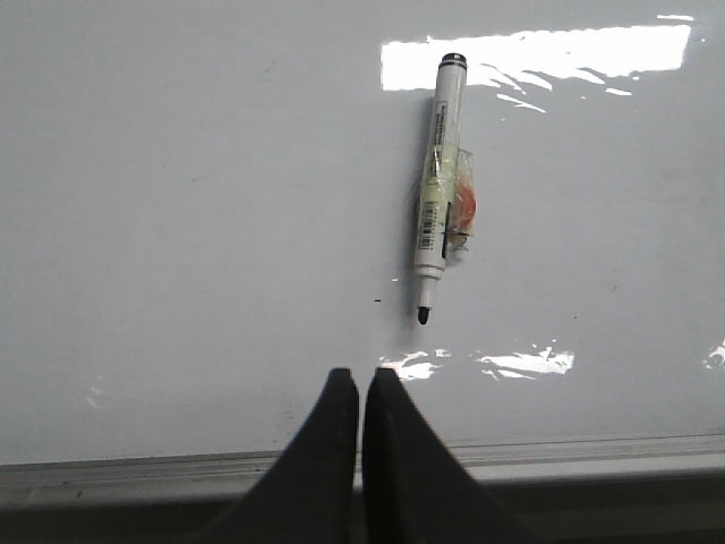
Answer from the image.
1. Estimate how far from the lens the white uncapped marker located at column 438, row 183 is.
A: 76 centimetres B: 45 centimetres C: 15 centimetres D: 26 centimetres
D
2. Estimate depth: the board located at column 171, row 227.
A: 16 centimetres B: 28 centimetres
B
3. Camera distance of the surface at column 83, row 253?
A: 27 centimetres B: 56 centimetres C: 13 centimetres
A
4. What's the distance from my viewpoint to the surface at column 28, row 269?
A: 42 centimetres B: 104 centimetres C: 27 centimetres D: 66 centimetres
C
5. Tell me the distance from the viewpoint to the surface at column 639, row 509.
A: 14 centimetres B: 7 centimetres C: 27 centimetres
C
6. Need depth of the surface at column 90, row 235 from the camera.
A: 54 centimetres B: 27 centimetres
B
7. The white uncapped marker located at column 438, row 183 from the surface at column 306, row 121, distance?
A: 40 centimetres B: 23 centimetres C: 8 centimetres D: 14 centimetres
C
